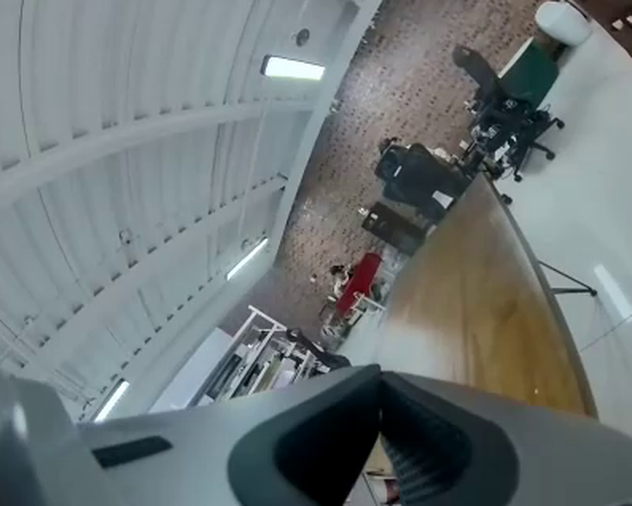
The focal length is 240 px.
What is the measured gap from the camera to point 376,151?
309.7 centimetres

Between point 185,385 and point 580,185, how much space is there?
7.932 metres

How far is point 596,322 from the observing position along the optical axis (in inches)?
17.92

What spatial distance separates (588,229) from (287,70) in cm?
251.6

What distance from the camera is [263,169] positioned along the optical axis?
3.482 meters

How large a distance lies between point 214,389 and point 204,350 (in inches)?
58.90

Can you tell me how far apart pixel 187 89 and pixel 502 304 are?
230.7 centimetres

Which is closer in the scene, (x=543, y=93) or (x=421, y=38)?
(x=543, y=93)

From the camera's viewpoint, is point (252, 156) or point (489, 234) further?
point (252, 156)

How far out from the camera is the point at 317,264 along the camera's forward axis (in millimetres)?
4900

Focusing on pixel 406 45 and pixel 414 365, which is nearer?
pixel 414 365

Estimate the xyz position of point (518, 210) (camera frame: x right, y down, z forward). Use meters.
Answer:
(1.395, -0.302, 1.282)

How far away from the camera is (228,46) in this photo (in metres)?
1.627

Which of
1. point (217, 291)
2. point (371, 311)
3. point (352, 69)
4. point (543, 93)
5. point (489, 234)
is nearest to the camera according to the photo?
point (489, 234)

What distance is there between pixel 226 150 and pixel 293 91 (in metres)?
1.168

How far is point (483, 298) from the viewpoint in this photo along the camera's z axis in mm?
305

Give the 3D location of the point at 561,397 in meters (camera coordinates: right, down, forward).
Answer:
(0.191, 0.125, 0.114)

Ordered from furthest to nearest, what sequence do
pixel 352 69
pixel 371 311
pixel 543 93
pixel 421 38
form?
1. pixel 371 311
2. pixel 352 69
3. pixel 421 38
4. pixel 543 93

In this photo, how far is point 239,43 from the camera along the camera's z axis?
5.513 feet

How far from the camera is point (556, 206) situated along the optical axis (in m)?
0.902

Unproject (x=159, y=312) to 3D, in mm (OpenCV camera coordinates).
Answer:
(-2094, 775, 3047)

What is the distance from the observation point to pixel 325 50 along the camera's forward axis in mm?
2608

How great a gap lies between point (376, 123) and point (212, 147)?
202.3 cm
